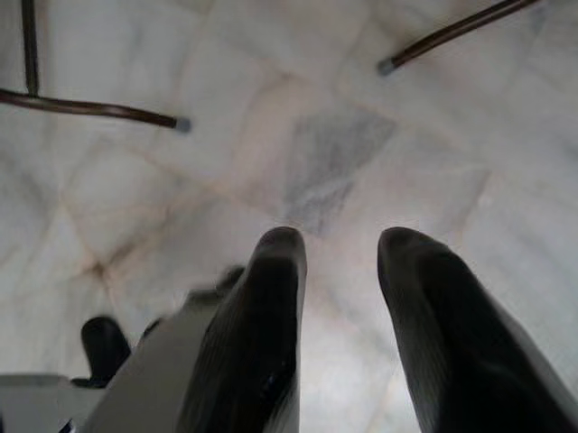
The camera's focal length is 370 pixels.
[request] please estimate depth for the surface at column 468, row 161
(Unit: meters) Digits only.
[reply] 0.65
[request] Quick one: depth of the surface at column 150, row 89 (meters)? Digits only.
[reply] 0.70
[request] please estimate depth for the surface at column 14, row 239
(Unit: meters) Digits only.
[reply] 0.68
